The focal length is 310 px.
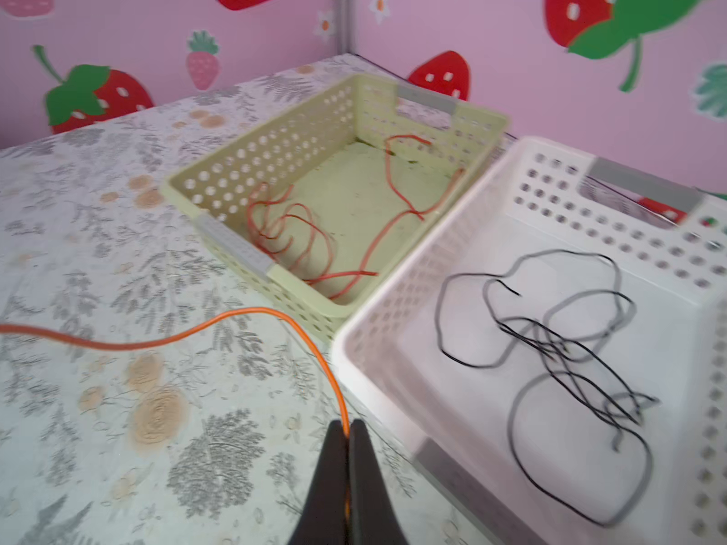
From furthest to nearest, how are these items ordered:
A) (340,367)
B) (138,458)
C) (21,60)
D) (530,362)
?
1. (21,60)
2. (530,362)
3. (138,458)
4. (340,367)

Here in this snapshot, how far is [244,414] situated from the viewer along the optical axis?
225mm

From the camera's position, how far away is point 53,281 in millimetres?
289

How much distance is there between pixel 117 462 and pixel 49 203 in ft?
1.106

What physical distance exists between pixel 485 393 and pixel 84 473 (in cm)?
28.5

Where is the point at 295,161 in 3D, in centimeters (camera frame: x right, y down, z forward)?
(-8.4, -12.8, 36.7)

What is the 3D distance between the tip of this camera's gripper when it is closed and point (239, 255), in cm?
15.2

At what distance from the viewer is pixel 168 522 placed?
187 millimetres

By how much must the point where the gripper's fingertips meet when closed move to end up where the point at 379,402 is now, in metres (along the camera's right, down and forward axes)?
(0.013, 0.011, 0.056)

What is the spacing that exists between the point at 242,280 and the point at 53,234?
0.779 feet

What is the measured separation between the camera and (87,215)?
34.6cm

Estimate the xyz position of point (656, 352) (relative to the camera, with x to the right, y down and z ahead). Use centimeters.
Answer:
(23.7, 6.0, 26.3)

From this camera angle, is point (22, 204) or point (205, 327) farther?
point (22, 204)

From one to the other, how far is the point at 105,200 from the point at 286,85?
365 millimetres

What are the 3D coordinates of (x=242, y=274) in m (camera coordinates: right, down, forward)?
(-0.113, 0.001, 0.278)

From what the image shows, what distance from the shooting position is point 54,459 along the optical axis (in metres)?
0.203

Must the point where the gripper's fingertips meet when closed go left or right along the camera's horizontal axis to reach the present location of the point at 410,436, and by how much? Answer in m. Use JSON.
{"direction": "right", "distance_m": 0.027}

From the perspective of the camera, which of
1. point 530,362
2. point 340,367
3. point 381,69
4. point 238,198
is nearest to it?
point 340,367

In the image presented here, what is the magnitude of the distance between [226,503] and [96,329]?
0.614ft

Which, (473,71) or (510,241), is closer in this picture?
(510,241)

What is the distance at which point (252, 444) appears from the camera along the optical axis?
21.4 centimetres

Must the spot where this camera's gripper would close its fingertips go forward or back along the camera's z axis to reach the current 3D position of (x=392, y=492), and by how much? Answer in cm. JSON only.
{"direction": "forward", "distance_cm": 10.6}

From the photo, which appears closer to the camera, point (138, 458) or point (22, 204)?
point (138, 458)

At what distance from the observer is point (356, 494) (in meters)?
0.067

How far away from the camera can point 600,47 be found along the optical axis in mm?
376

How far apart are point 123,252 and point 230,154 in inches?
6.13

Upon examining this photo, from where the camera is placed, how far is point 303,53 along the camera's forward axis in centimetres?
67.1
